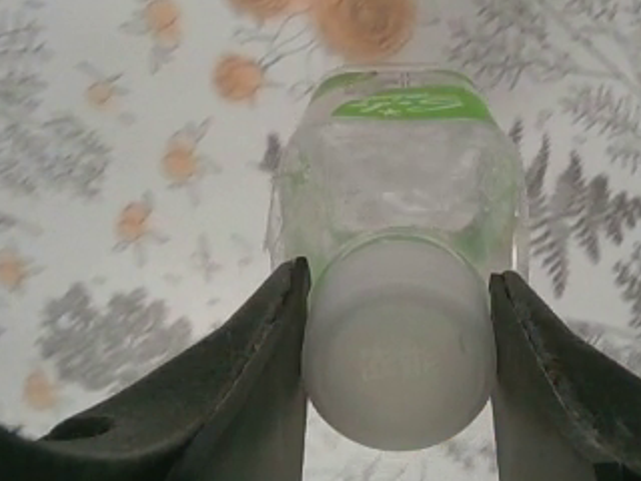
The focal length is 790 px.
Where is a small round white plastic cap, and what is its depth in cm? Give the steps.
Location: (397, 353)
Endpoints: (398, 237), (398, 449)
Apparent size = 449 − 237 = 212 px
Real size ≈ 3.5 cm
Distance from the camera = focal length × real size ÷ apparent size = 790 × 3.5 ÷ 212 = 13.0 cm
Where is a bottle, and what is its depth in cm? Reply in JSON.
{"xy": [397, 199], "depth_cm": 16.0}
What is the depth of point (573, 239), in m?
0.320
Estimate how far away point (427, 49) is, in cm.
30.6
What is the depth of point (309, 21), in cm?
30.6
